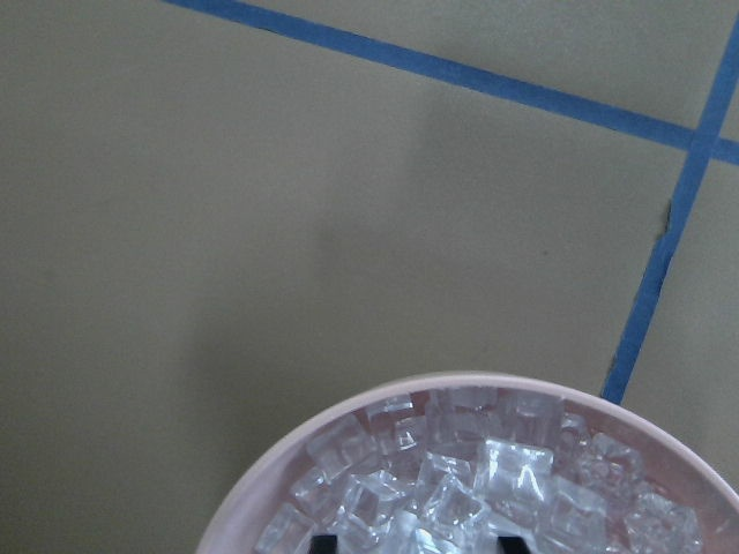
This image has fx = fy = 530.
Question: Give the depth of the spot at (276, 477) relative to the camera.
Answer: 21.8 cm, roughly.

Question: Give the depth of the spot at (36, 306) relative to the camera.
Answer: 28.3 cm, roughly.

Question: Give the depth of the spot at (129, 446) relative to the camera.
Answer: 28.3 cm, roughly.

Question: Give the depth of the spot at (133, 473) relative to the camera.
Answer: 28.4 cm, roughly.

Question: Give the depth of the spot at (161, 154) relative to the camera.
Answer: 27.1 cm, roughly.

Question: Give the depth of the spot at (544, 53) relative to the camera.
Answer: 25.1 cm, roughly.

